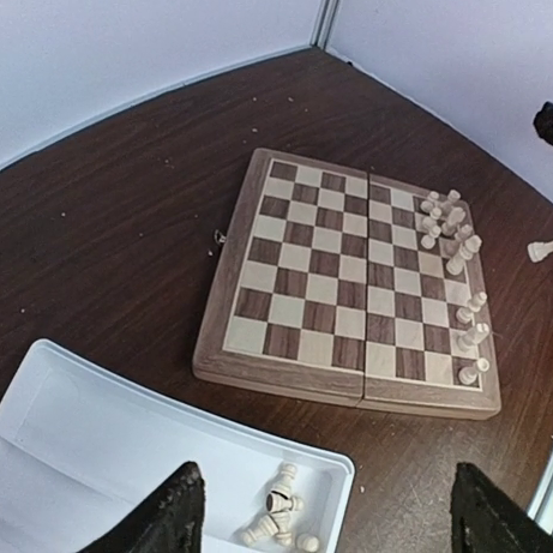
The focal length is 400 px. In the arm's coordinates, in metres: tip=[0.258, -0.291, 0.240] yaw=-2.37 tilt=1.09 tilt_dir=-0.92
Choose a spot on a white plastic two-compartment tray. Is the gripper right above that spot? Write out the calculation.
White plastic two-compartment tray: at (80, 442)
Going straight down, the gripper lands at: (261, 522)
Error right in the image ~ -0.150 m
Error up in the image ~ 0.040 m
Image right, in the arm's axes = (cos(yaw), sin(yaw)) = (cos(-2.37), sin(-2.37)) = (-0.717, -0.697)
Image up, in the arm's axes = (-sin(yaw), cos(yaw)) = (0.697, -0.717)
Move = error right * image right + error up * image up = -0.150 * (-0.717, -0.697) + 0.040 * (0.697, -0.717) = (0.135, 0.076) m
Goal = tip + move = (0.258, -0.291) + (0.135, 0.076) = (0.393, -0.215) m
Length of the move = sqrt(0.135**2 + 0.076**2) = 0.155 m
Lined up (within 0.02 m)? 0.155 >= 0.02, so no
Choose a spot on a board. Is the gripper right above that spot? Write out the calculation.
Board: at (331, 310)
Going straight down, the gripper lands at: (261, 522)
Error right in the image ~ 0.048 m
Error up in the image ~ 0.186 m
Image right, in the arm's axes = (cos(yaw), sin(yaw)) = (cos(-2.37), sin(-2.37)) = (-0.717, -0.697)
Image up, in the arm's axes = (-sin(yaw), cos(yaw)) = (0.697, -0.717)
Move = error right * image right + error up * image up = 0.048 * (-0.717, -0.697) + 0.186 * (0.697, -0.717) = (0.095, -0.167) m
Goal = tip + move = (0.258, -0.291) + (0.095, -0.167) = (0.353, -0.458) m
Length of the move = sqrt(0.095**2 + (-0.167)**2) = 0.192 m
Lined up (within 0.02 m)? 0.192 >= 0.02, so no
